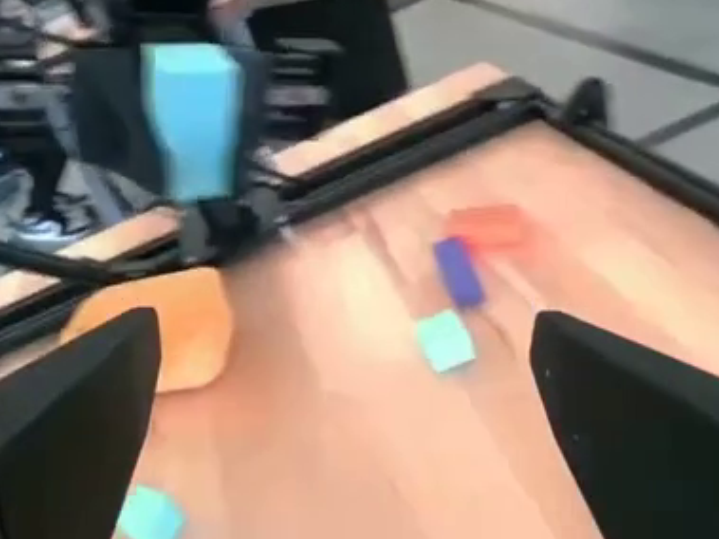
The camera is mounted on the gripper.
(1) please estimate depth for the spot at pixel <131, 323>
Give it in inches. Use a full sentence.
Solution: The spot at pixel <131, 323> appears at a camera distance of 3.9 inches.
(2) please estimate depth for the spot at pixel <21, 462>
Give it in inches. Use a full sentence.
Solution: The spot at pixel <21, 462> appears at a camera distance of 2.6 inches.
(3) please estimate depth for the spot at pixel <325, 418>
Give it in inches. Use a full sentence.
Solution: The spot at pixel <325, 418> appears at a camera distance of 18.3 inches.
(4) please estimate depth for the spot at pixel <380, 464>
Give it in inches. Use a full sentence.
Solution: The spot at pixel <380, 464> appears at a camera distance of 16.6 inches.
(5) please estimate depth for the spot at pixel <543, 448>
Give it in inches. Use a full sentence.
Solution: The spot at pixel <543, 448> appears at a camera distance of 15.8 inches.
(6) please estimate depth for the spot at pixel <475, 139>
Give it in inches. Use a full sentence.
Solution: The spot at pixel <475, 139> appears at a camera distance of 27.2 inches.
